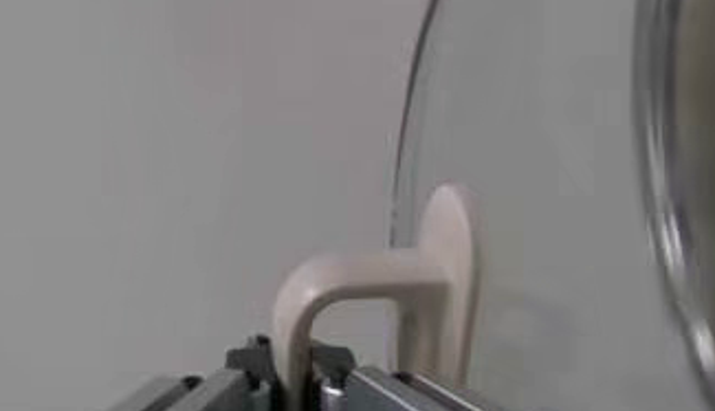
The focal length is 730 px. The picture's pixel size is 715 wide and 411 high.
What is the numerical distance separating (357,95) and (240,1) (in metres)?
0.106

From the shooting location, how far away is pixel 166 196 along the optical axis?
1.720ft

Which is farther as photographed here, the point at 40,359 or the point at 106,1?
the point at 40,359

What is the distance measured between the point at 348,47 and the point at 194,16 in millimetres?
112

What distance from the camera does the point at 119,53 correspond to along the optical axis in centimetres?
50.6

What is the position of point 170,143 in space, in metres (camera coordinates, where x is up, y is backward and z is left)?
(0.045, -0.518, 0.138)

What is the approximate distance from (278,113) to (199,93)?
0.195ft

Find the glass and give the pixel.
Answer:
[540,168]

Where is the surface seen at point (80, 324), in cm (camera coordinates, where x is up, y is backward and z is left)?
(-9.3, -54.1, 21.6)

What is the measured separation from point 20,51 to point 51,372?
0.825 ft

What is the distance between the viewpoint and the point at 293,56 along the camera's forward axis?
50.8cm

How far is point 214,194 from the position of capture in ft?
1.721

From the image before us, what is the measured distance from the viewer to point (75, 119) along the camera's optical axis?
514 mm

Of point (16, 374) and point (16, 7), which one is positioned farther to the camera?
point (16, 374)

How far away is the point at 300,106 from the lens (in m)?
0.514

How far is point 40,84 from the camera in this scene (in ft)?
1.669

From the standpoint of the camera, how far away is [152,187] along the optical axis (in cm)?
52.3
